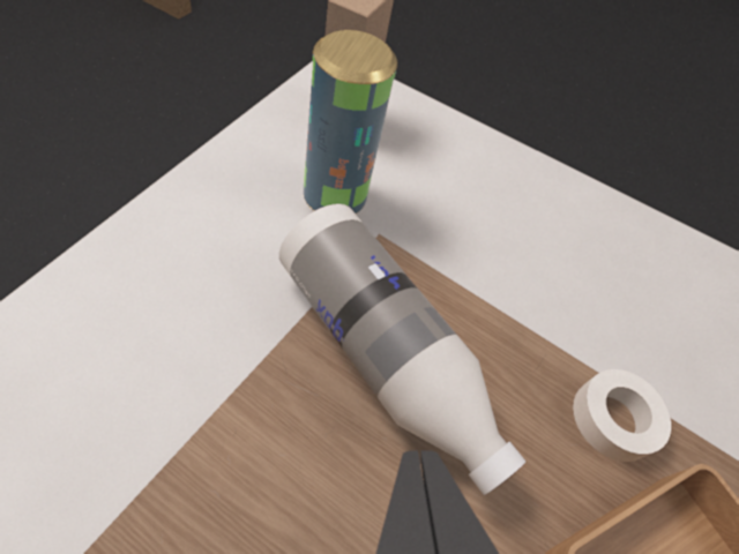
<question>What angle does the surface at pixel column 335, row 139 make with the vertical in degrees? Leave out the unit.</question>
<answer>0</answer>
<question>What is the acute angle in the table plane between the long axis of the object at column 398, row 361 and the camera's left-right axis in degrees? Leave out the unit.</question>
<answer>54</answer>
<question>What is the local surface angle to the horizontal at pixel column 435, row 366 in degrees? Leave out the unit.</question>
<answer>11</answer>
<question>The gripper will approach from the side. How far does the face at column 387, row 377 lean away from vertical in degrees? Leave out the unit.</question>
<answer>28</answer>
